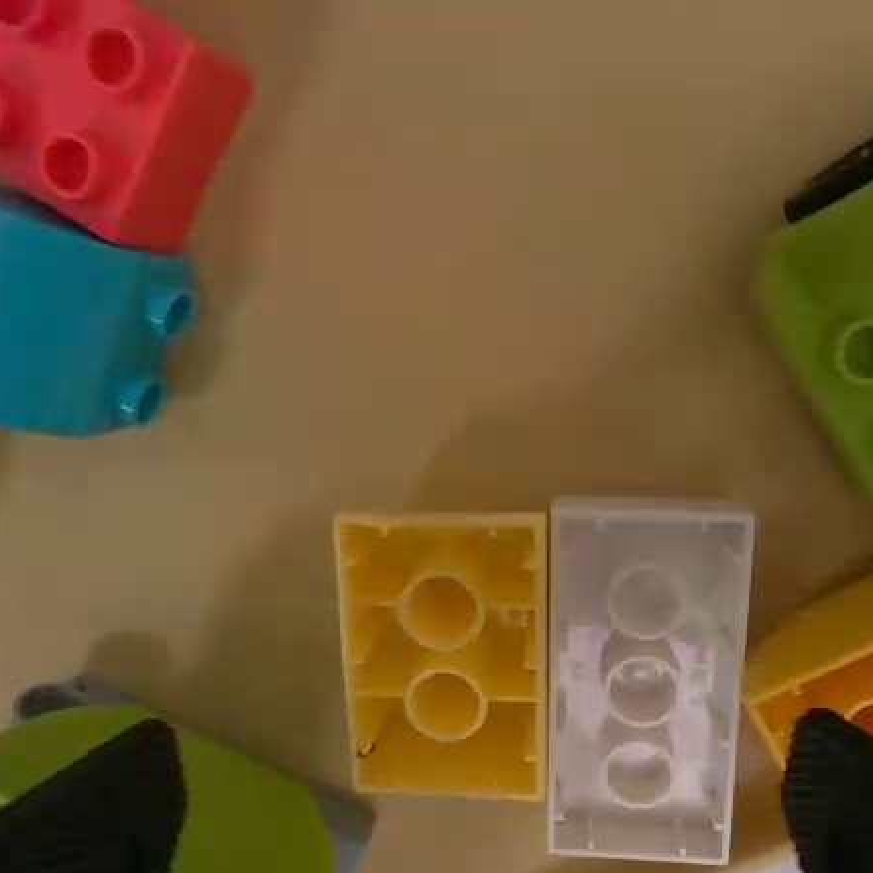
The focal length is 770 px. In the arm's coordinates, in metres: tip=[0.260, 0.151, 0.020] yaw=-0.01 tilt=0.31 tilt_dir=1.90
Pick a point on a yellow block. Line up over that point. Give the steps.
Yellow block: pixel (390, 679)
Going straight down, the gripper lands at: (506, 659)
Error right in the picture ≈ -0.019 m
Error up in the picture ≈ -0.003 m
Picture right, in the arm's axes = (cos(yaw), sin(yaw)) = (cos(-0.01), sin(-0.01)) = (1.000, -0.010)
Picture up, in the arm's axes = (-sin(yaw), cos(yaw)) = (0.010, 1.000)
Move = error right × picture right + error up × picture up = -0.019 × (1.000, -0.010) + (-0.003) × (0.010, 1.000) = (-0.019, -0.003) m
Goal = tip + move = (0.260, 0.151) + (-0.019, -0.003) = (0.241, 0.148) m
Distance to move = √((-0.019)² + (-0.003)²) = 0.019 m
Already lined up (within 0.02 m)? 0.019 < 0.02, so yes
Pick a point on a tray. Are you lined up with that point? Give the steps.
Tray: pixel (506, 236)
Going straight down, the gripper lands at: (506, 659)
Error right in the picture ≈ -0.001 m
Error up in the picture ≈ 0.069 m
Picture right, in the arm's axes = (cos(yaw), sin(yaw)) = (cos(-0.01), sin(-0.01)) = (1.000, -0.010)
Picture up, in the arm's axes = (-sin(yaw), cos(yaw)) = (0.010, 1.000)
Move = error right × picture right + error up × picture up = -0.001 × (1.000, -0.010) + 0.069 × (0.010, 1.000) = (0.000, 0.069) m
Goal = tip + move = (0.260, 0.151) + (0.000, 0.069) = (0.260, 0.220) m
Distance to move = √(0.000² + 0.069²) = 0.069 m
Lined up (within 0.02 m)? 0.069 ≥ 0.02, so no
